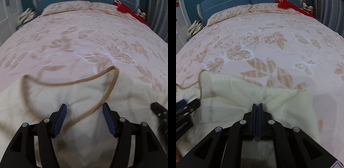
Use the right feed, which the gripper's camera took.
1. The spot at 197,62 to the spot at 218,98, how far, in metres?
around 0.207 metres
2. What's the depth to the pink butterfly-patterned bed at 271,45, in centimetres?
around 20.7 centimetres
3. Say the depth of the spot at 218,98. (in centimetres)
around 12.6 centimetres
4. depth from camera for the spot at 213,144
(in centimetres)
around 4.2 centimetres
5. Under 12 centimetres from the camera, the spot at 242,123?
yes
